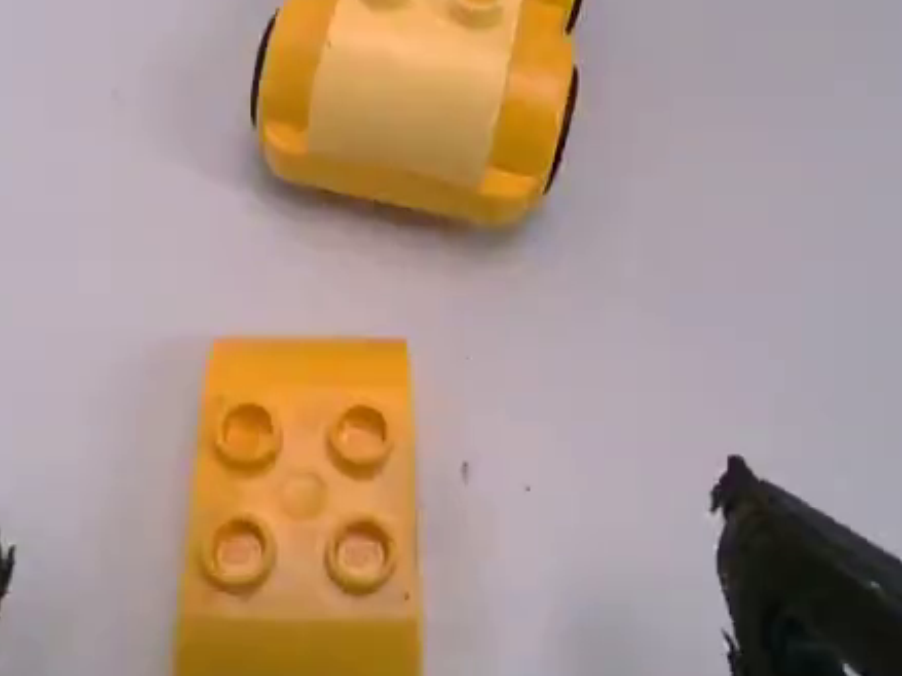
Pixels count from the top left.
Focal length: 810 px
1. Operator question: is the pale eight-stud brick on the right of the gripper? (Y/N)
Y
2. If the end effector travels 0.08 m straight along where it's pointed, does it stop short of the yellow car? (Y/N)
N
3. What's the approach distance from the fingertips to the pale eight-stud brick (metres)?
Estimated 0.071 m.
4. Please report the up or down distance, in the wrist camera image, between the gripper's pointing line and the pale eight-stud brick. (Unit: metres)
Estimate: 0.041 m up.
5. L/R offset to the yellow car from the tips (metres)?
From here, 0.008 m to the right.
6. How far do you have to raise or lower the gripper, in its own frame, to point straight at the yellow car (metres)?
I'd say 0.032 m up.
